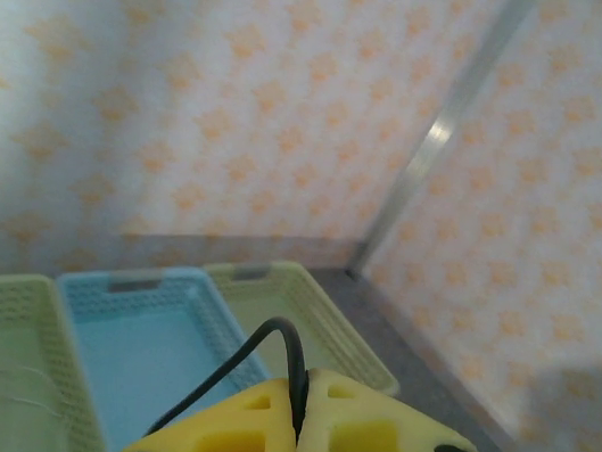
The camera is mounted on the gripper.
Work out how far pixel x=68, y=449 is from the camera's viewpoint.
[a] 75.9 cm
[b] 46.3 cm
b
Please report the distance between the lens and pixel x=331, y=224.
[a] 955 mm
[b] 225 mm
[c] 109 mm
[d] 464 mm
a
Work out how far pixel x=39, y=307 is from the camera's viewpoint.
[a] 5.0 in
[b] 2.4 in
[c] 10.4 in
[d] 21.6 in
d
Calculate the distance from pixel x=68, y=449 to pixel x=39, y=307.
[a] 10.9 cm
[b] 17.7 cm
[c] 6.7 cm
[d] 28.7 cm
b
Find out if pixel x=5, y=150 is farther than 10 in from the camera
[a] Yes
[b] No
a
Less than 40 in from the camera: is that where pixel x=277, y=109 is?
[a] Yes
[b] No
a
